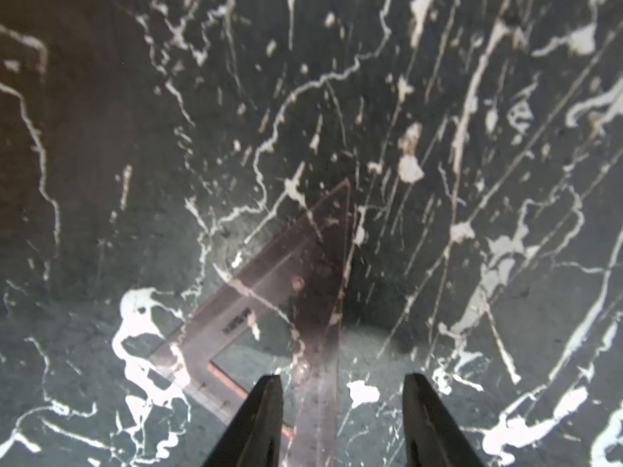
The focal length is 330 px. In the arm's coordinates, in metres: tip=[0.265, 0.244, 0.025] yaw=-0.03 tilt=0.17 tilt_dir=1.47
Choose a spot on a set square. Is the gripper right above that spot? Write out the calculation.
Set square: at (253, 307)
Spot straight below the gripper: (345, 352)
Error right in the image ≈ -0.028 m
Error up in the image ≈ 0.016 m
Image right, in the arm's axes = (cos(yaw), sin(yaw)) = (cos(-0.03), sin(-0.03)) = (1.000, -0.030)
Image up, in the arm's axes = (-sin(yaw), cos(yaw)) = (0.030, 1.000)
Move = error right × image right + error up × image up = -0.028 × (1.000, -0.030) + 0.016 × (0.030, 1.000) = (-0.028, 0.017) m
New position = tip + move = (0.265, 0.244) + (-0.028, 0.017) = (0.237, 0.261) m
Length of the move = √((-0.028)² + 0.017²) = 0.033 m
Lined up (within 0.02 m)? 0.033 ≥ 0.02, so no
